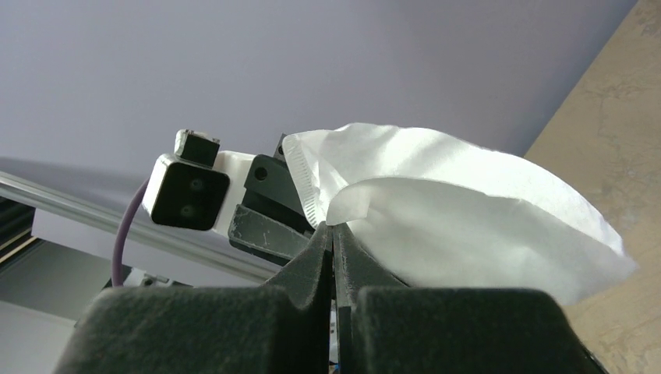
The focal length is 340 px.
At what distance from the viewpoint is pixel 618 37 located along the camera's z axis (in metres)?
0.527

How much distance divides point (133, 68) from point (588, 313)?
2.459 ft

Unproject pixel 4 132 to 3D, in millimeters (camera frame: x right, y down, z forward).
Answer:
(-586, -105, 591)

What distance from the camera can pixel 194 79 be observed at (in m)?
0.564

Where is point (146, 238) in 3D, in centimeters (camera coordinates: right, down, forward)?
(-37.6, 9.2, 66.6)

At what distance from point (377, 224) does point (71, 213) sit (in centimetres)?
71.6

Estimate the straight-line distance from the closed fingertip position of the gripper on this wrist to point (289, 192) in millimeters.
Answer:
47

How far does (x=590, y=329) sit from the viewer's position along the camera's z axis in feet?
1.329

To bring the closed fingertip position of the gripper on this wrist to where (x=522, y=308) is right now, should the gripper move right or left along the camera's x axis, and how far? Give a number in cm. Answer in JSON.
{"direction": "right", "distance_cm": 2.0}

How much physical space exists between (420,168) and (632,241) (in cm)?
41.0

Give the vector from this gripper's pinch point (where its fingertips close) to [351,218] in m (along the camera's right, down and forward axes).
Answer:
(0.008, -0.004, -0.005)

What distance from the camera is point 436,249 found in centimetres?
14.1

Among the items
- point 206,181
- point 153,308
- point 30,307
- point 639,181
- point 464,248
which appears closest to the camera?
point 153,308

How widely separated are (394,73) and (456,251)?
49.8 centimetres

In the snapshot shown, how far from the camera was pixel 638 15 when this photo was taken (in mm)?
510

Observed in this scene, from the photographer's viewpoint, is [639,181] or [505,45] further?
[505,45]

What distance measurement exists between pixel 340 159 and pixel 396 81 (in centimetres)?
47.7

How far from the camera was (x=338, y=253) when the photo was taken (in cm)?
10.4

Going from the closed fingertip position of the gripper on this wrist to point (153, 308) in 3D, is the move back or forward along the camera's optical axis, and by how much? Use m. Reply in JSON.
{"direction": "back", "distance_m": 0.117}

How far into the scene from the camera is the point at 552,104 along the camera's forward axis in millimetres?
611

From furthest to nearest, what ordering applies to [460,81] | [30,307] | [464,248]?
[30,307], [460,81], [464,248]

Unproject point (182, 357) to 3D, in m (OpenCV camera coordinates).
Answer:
(-0.014, 0.015, 0.030)

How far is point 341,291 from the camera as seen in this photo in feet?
0.252

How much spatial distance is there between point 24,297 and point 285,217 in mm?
3433

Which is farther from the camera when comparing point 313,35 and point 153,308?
point 313,35

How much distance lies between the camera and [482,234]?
0.139 meters

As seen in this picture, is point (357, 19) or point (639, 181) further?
point (357, 19)
